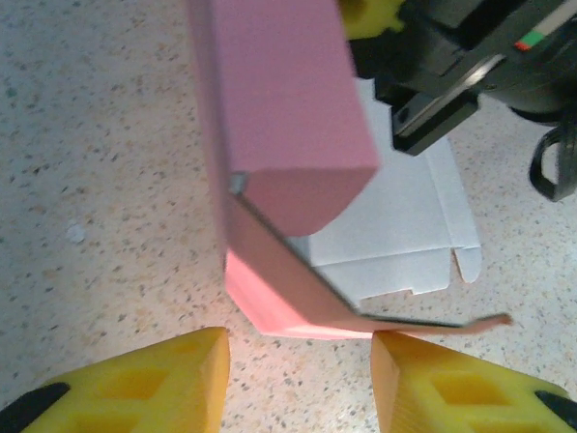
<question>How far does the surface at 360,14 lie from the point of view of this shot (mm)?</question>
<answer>96 millimeters</answer>
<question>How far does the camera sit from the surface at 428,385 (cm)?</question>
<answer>6.5 centimeters</answer>
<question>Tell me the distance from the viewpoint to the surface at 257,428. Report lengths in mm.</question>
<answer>166 millimeters</answer>
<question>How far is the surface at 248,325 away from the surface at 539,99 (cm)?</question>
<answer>14.6 centimeters</answer>
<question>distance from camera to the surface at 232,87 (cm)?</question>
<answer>6.3 centimeters</answer>
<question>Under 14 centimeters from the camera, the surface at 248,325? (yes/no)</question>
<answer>no</answer>
